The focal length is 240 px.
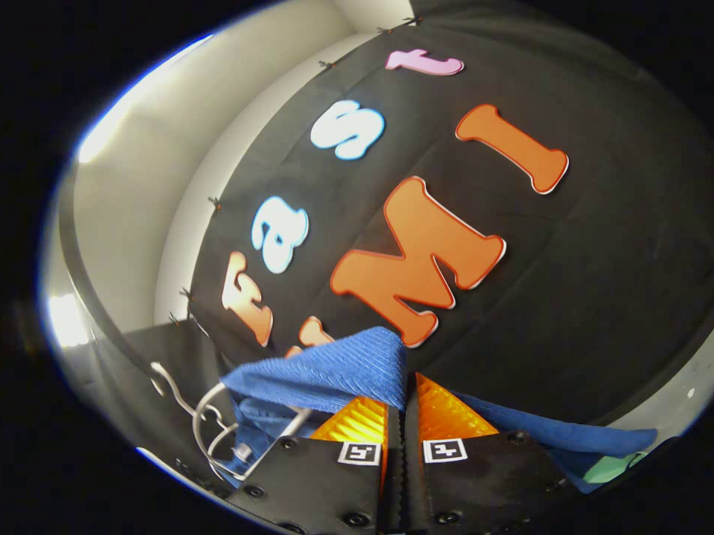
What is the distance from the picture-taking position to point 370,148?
0.562 metres

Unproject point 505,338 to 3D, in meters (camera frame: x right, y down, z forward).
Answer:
(0.349, 0.195, 0.470)

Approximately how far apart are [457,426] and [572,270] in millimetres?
555

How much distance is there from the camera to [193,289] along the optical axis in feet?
2.828

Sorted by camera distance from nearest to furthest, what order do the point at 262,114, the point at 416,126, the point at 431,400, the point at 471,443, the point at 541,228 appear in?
the point at 471,443, the point at 431,400, the point at 541,228, the point at 416,126, the point at 262,114

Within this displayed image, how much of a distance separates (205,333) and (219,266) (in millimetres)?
348

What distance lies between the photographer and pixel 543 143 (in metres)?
0.376

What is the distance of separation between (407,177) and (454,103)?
0.296m

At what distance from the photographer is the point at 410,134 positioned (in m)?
0.516

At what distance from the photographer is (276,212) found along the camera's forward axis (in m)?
0.692

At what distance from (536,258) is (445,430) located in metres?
0.516

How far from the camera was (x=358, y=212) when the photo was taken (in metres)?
0.582

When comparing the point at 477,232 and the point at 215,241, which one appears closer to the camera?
the point at 477,232

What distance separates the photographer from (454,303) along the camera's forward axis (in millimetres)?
505

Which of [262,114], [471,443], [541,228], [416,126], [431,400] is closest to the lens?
[471,443]

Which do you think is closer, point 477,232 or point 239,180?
point 477,232

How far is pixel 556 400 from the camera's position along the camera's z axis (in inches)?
16.79

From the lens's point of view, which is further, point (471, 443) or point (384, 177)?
point (384, 177)

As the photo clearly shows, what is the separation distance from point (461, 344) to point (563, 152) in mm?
619

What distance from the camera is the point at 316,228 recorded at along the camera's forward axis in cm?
63.2

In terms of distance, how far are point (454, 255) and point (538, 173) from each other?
31.2cm

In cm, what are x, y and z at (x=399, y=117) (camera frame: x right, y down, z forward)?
(9.4, -46.3, 52.4)

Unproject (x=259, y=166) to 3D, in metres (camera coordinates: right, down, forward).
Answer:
(-0.358, -0.398, 0.731)
